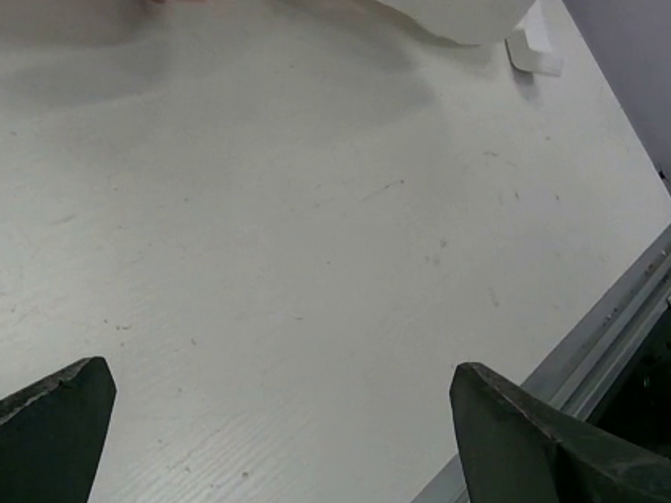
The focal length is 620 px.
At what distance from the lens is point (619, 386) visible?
0.466m

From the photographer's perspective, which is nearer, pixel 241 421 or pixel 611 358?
pixel 241 421

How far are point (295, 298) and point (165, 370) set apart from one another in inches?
3.25

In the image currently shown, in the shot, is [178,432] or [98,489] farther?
[178,432]

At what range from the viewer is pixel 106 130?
0.967 feet

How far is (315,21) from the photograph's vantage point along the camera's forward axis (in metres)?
0.408

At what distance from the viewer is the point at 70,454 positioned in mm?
120

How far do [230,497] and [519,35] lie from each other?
1.413ft

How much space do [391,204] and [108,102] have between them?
0.177 meters

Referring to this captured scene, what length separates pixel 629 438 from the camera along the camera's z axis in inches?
17.72

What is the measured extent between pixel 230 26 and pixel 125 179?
0.409ft

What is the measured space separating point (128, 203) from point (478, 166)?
26.5 centimetres

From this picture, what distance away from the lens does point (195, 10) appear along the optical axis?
0.352 m

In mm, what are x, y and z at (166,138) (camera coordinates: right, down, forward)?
(-85, -56, 313)

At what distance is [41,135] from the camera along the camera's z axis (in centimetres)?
27.5

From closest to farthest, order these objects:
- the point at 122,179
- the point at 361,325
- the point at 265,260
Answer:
the point at 122,179 → the point at 265,260 → the point at 361,325

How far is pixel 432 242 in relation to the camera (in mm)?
404

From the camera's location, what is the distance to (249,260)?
317 millimetres

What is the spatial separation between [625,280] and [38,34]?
471mm

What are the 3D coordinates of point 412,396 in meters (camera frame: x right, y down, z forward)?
(0.044, 0.083, 0.351)

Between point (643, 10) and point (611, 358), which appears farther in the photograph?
point (643, 10)

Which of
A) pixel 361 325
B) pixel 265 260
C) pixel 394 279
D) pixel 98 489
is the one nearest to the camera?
pixel 98 489

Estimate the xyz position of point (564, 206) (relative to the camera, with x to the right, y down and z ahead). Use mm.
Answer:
(182, -35, 510)
